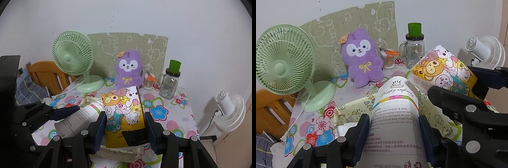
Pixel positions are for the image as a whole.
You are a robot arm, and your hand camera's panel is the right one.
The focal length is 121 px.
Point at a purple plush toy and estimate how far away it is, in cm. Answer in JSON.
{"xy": [362, 60], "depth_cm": 41.3}
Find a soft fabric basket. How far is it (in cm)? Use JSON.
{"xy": [352, 111], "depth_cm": 26.0}
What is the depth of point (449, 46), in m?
0.674
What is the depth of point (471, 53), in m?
0.578
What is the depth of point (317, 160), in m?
0.061
